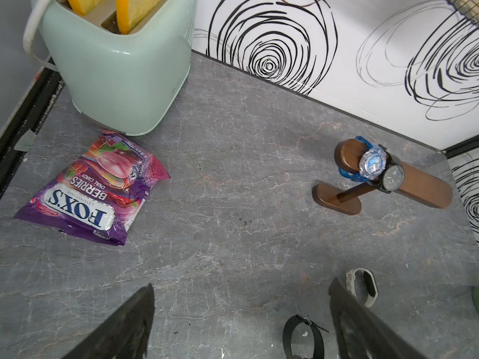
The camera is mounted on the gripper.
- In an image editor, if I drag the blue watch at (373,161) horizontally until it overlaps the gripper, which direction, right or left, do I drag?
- left
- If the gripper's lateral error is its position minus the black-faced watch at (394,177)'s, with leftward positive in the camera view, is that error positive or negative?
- positive
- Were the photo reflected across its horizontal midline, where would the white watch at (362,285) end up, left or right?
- right
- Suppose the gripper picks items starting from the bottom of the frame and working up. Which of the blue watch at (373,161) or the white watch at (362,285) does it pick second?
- the blue watch
